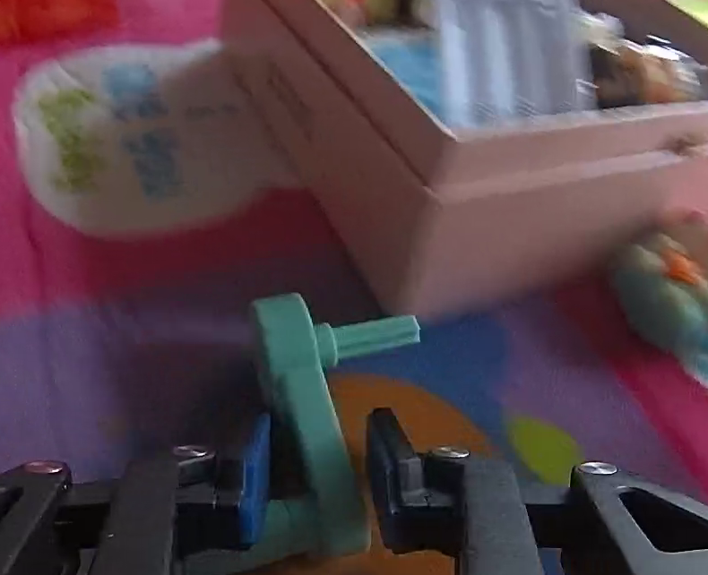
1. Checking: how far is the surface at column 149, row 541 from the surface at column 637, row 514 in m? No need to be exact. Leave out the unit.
0.06
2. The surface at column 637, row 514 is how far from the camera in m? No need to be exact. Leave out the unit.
0.08
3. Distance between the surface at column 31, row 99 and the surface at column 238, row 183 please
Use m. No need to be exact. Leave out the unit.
0.12
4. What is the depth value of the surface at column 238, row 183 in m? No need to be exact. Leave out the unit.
0.25
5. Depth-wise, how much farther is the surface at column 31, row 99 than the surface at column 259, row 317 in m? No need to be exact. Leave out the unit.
0.12
